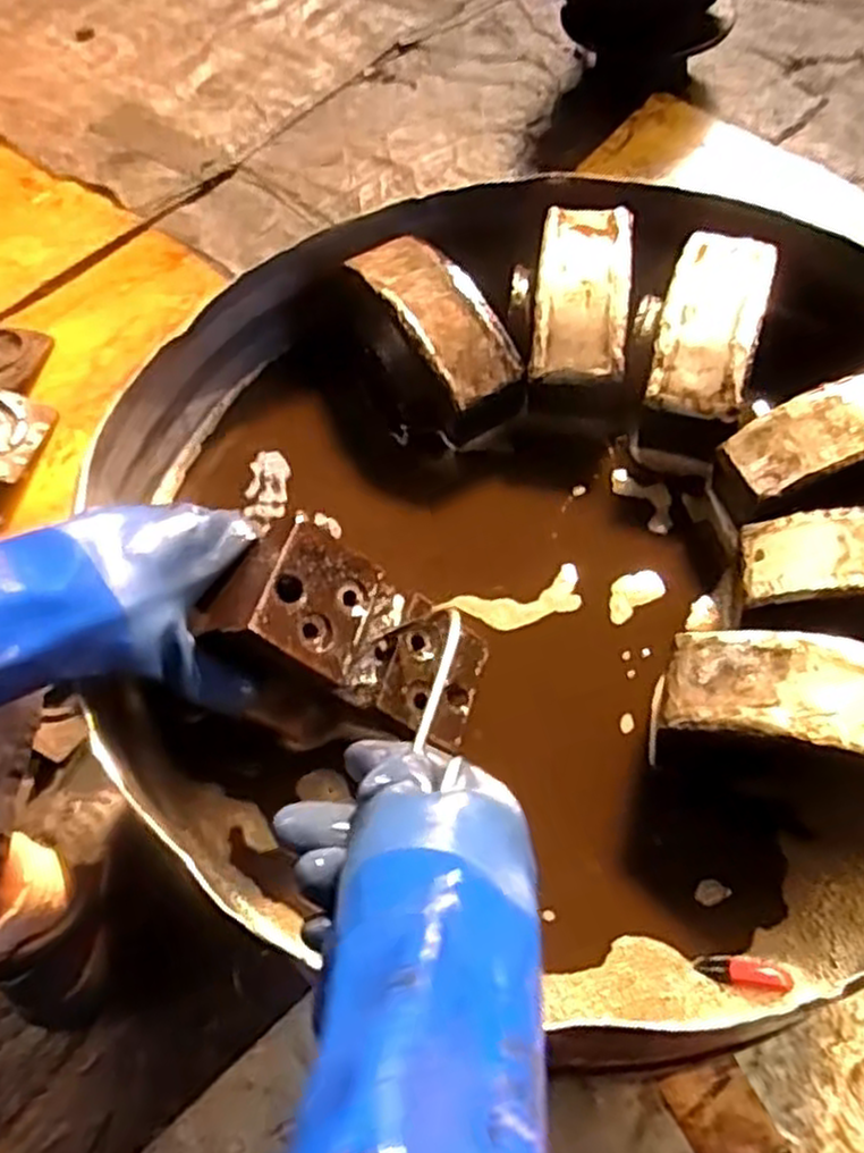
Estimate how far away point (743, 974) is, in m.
0.42
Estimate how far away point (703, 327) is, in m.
0.56
